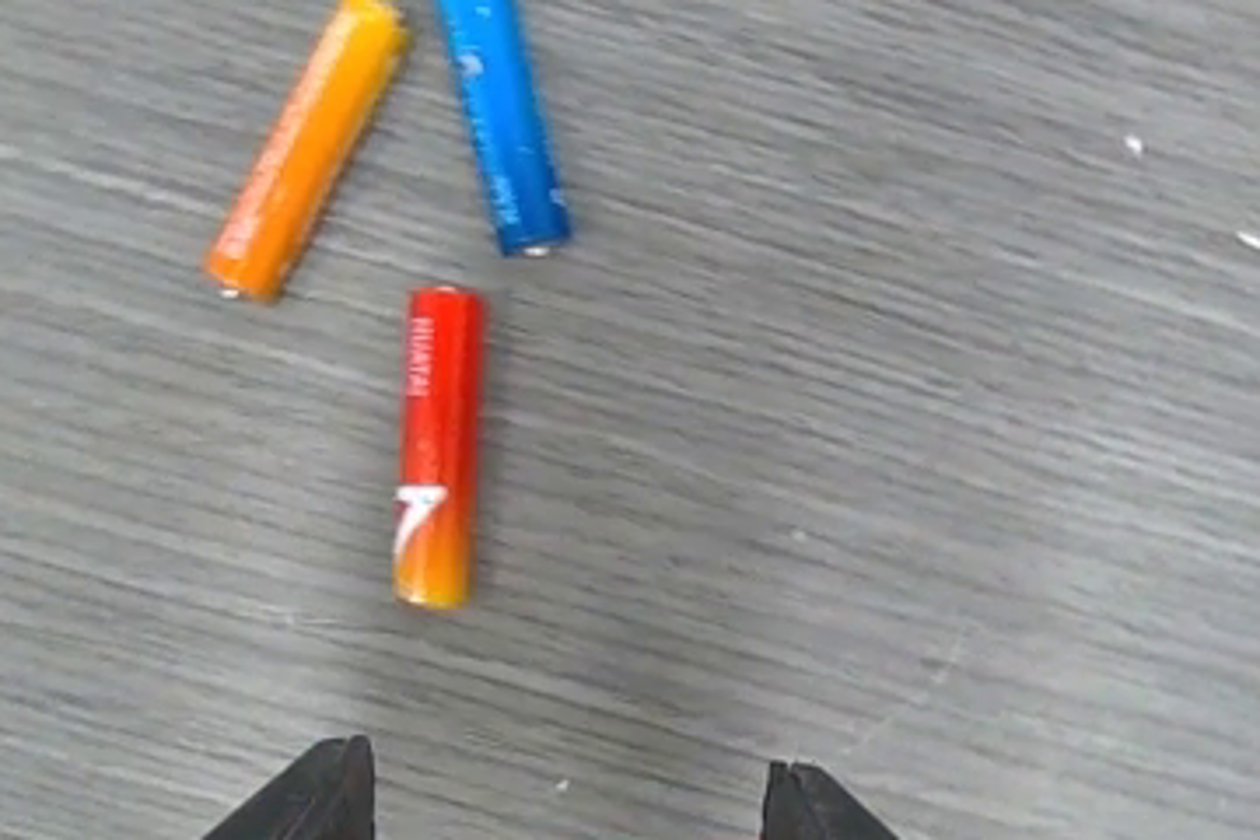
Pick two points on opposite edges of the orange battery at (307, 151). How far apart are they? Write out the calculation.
Physical size ≈ 4.2 cm
Edges: (234, 292), (384, 4)
Size in pixels = √((384 − 234)² + (292 − 4)²) = 325 px
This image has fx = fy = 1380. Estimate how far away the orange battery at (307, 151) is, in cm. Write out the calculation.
Depth = focal length × physical size ÷ size in pixels = 1380 × 4.2 ÷ 325 = 17.8 cm
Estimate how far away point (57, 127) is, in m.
0.19
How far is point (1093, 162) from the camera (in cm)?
18.7
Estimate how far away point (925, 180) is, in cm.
18.8
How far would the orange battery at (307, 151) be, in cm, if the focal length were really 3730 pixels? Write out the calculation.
Depth = focal length × physical size ÷ size in pixels = 3730 × 4.2 ÷ 325 = 48.2 cm
